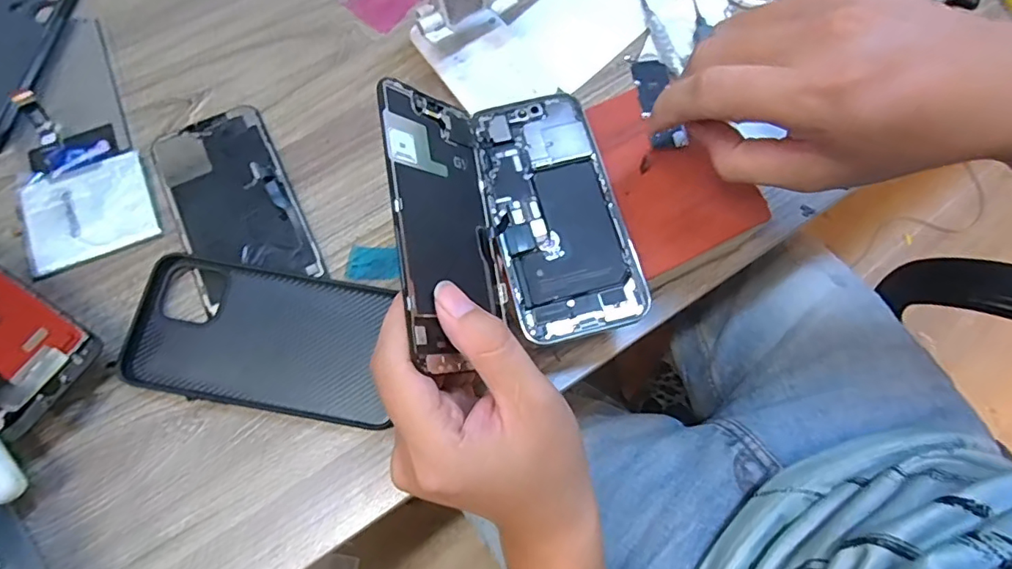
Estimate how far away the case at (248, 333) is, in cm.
31.4
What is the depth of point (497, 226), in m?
0.238
